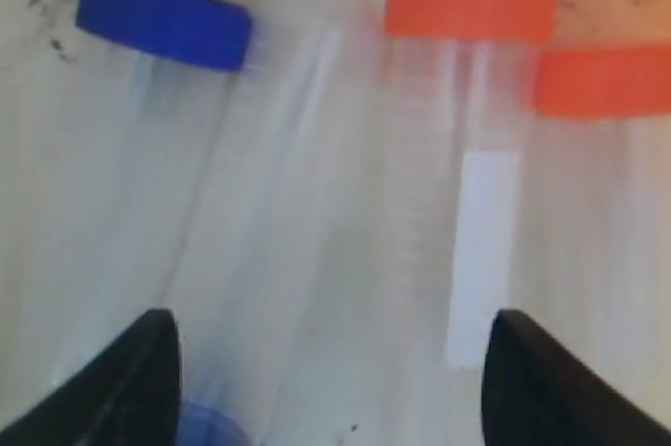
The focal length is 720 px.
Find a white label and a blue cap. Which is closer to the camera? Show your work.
White label: pixel (486, 211), depth ~ 16.9 cm
Blue cap: pixel (151, 16), depth ~ 14.3 cm
Compare the depths: 14.3 < 16.9
Closer: blue cap
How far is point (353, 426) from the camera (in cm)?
18.0
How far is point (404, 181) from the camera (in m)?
0.170
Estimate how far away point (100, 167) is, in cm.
17.1
